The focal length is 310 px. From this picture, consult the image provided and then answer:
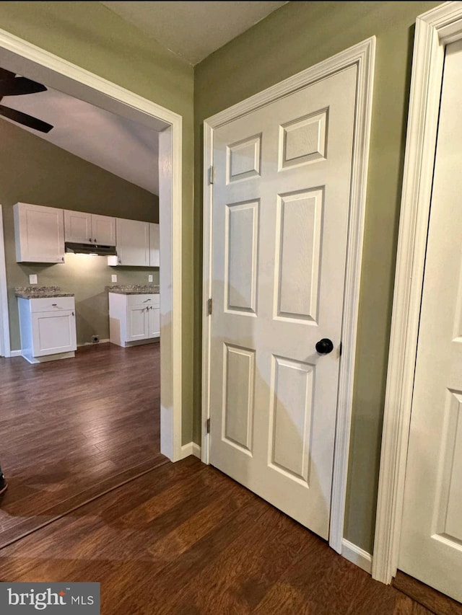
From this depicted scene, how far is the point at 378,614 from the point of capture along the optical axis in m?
1.15

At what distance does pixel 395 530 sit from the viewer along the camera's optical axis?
1236mm

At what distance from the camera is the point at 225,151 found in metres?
1.66

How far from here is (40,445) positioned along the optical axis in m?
2.17

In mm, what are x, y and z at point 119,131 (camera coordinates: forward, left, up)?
(3598, 1282, 2025)

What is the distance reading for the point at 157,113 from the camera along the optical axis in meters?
1.65

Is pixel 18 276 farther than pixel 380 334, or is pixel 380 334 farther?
pixel 18 276

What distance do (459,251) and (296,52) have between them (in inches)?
41.4

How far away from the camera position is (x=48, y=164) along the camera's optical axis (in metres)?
4.43

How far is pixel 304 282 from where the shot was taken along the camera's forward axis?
1391 millimetres

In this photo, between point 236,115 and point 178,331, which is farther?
point 178,331

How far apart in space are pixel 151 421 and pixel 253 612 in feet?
5.22

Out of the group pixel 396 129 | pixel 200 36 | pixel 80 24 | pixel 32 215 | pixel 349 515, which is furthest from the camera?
pixel 32 215

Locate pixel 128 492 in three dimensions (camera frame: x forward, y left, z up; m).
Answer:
(1.74, 0.57, -1.03)

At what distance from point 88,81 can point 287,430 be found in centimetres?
185

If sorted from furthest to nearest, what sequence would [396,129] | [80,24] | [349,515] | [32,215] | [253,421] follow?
[32,215] → [253,421] → [349,515] → [396,129] → [80,24]

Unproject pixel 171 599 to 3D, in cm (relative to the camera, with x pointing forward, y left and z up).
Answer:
(119, 23, -111)

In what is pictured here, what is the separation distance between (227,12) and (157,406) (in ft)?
9.25

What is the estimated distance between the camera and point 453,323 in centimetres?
112

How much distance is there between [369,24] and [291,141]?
44cm

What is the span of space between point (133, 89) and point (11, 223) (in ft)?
11.8

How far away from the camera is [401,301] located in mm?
1144

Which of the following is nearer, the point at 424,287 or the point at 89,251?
the point at 424,287
